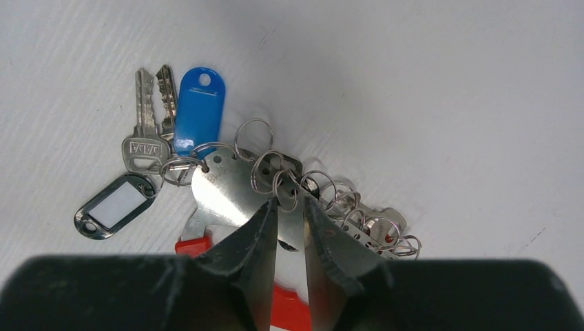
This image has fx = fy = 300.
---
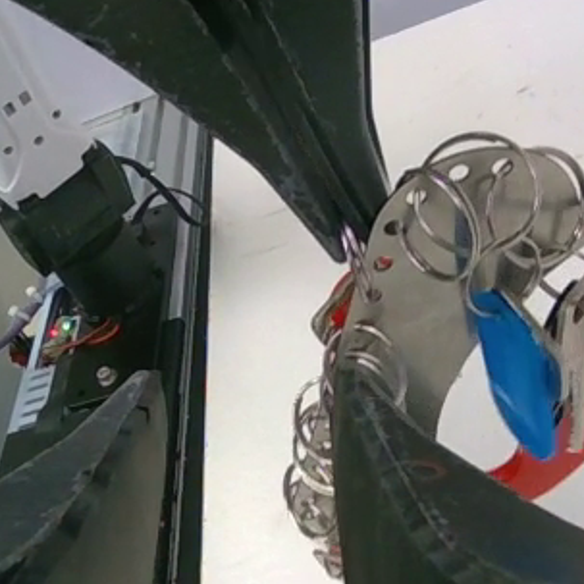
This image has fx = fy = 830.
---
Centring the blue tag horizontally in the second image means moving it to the left.
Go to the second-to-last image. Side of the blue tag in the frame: left.
